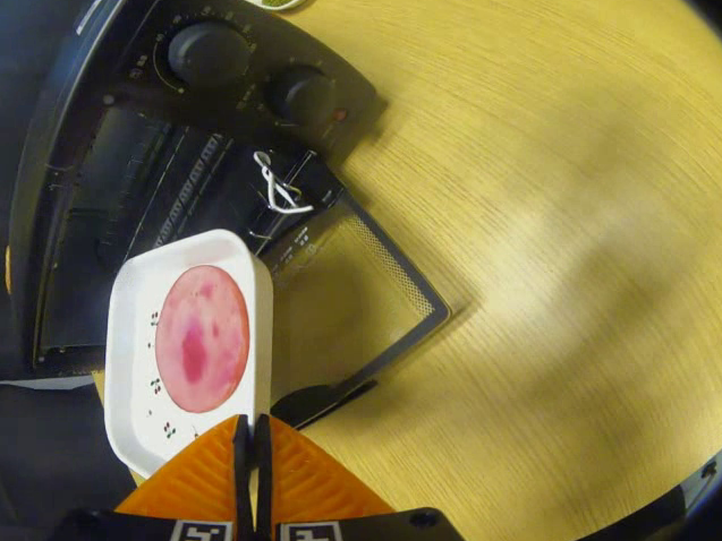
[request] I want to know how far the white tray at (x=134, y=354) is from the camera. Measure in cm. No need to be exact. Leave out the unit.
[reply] 20
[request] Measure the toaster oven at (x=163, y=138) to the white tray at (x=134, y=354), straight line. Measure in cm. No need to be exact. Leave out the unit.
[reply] 24
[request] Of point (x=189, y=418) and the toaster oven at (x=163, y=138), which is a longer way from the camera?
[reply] toaster oven at (x=163, y=138)
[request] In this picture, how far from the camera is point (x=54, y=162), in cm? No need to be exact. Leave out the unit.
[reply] 12
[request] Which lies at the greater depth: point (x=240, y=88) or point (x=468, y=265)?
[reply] point (x=468, y=265)
